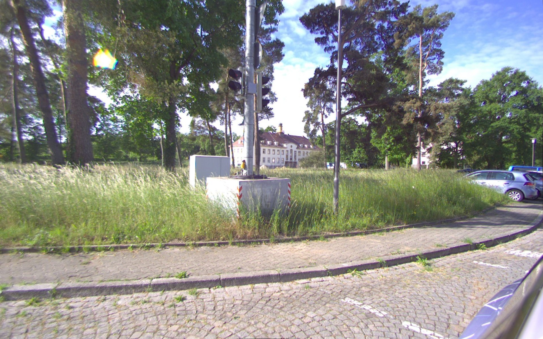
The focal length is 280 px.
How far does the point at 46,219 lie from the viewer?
5.03 metres

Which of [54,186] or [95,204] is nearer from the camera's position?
[95,204]

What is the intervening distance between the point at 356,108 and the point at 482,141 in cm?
6294

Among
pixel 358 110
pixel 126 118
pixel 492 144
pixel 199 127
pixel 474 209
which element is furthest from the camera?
pixel 492 144

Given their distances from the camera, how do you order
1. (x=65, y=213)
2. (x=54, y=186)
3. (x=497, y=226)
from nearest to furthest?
(x=65, y=213) < (x=54, y=186) < (x=497, y=226)

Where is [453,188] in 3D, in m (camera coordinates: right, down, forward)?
(6.21, 0.71, 9.39)

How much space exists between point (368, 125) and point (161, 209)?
19337mm

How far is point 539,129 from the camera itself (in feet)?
214

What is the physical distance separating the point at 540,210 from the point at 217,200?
1130 cm

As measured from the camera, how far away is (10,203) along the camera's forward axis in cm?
514

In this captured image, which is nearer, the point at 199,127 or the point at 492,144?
the point at 199,127

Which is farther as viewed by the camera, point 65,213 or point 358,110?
point 358,110

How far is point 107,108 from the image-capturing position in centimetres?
1493

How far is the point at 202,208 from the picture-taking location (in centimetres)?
556

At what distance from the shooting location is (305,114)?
227ft

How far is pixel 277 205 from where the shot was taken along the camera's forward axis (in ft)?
19.8

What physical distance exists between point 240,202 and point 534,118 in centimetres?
9190

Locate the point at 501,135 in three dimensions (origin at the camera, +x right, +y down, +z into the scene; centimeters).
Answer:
(5970, -769, 7181)

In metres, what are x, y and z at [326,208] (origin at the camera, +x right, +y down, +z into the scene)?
(1.36, 0.95, 6.49)

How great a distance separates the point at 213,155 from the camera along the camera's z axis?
8179mm

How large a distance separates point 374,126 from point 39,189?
20.6 meters

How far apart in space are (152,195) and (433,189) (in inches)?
317

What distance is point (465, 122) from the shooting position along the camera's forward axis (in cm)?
6555
